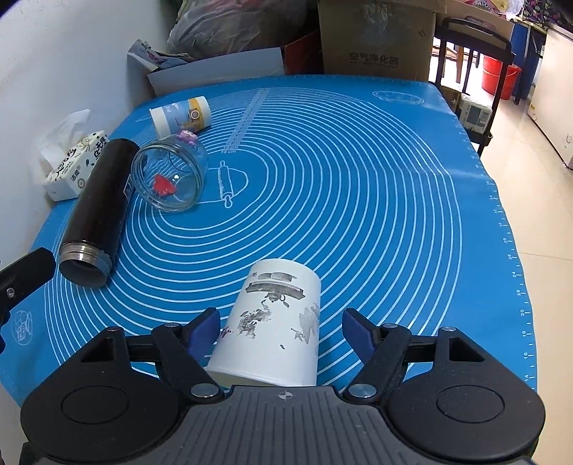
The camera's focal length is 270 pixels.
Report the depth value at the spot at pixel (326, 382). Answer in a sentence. That's 166 mm.
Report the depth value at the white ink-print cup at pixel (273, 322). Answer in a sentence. That's 117 mm.
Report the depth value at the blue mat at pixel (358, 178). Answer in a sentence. That's 267 mm.
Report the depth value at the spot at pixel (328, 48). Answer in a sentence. That's 447 mm.
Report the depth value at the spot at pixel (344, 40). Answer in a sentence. That's 420 mm.
